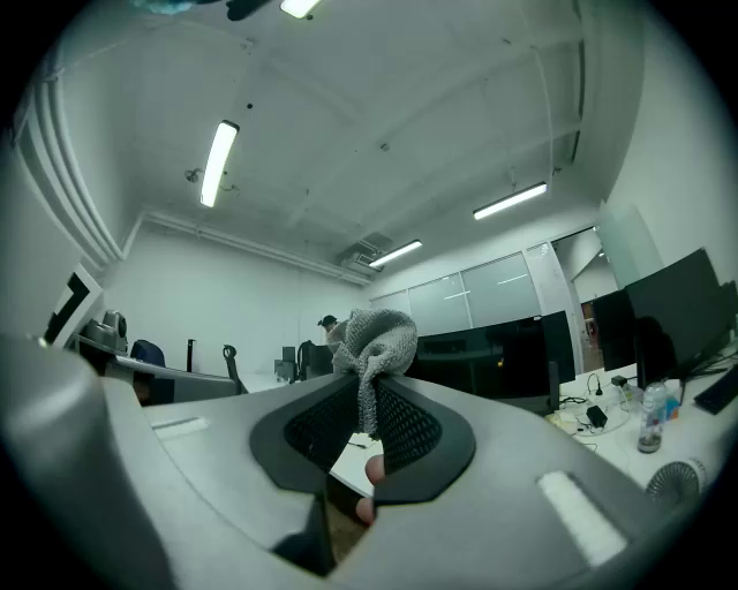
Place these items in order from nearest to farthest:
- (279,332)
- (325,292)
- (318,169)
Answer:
(318,169)
(279,332)
(325,292)

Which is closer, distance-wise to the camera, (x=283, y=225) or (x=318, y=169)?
(x=318, y=169)

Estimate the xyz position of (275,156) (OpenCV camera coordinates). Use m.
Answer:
(-1.214, -1.742, 1.790)

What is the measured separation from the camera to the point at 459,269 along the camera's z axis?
3.050m

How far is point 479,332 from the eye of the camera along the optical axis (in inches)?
23.90

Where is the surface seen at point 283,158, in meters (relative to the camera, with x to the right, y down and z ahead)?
(-1.121, -1.731, 1.851)

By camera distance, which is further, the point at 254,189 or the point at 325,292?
the point at 325,292

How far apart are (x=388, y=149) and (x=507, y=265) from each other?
257.1cm

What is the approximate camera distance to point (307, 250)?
12.257 ft

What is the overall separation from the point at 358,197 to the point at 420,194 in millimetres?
1069

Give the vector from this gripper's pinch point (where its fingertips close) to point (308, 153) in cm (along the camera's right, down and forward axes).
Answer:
(-76.4, -181.3, 175.8)

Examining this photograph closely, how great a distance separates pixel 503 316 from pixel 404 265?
90.43 inches

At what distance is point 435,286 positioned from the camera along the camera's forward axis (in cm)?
334.1

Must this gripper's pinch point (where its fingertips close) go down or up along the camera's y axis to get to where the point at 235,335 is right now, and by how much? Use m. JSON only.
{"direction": "down", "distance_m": 0.710}

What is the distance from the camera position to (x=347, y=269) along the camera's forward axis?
13.606ft

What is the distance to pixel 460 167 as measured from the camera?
2177 millimetres

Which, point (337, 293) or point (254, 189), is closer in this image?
point (254, 189)

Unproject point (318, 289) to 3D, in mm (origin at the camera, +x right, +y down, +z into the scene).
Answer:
(-1087, 13, 3774)

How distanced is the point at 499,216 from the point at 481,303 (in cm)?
165.8

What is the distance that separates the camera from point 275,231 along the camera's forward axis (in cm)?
324.1

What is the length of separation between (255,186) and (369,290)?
3397mm

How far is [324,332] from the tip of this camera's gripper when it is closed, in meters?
3.709

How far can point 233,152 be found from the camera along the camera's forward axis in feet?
5.105

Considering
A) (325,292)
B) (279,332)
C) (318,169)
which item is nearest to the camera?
(318,169)

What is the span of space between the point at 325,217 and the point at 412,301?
7.994ft

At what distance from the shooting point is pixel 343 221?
11.061 feet

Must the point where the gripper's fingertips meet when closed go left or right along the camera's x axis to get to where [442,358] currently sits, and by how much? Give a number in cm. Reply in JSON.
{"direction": "right", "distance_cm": 32.6}
